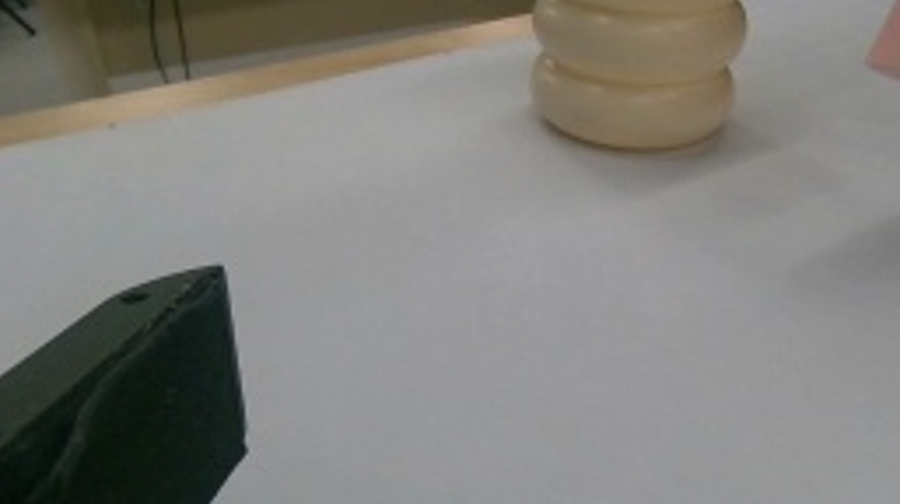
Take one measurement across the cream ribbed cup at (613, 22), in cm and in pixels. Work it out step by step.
Physical span ≈ 9.7 cm
Edges: (533, 19), (743, 29)
Span in the image = √((743 - 533)² + (29 - 19)²) = 210 px
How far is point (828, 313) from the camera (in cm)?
26.3
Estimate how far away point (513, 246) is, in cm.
29.3
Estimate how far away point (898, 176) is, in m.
0.355
